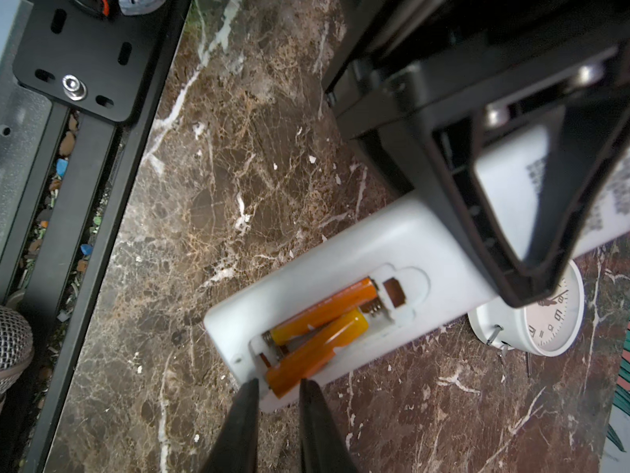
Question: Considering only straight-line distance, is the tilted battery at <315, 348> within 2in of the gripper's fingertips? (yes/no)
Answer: yes

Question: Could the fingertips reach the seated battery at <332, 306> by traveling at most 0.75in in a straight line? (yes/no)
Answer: no

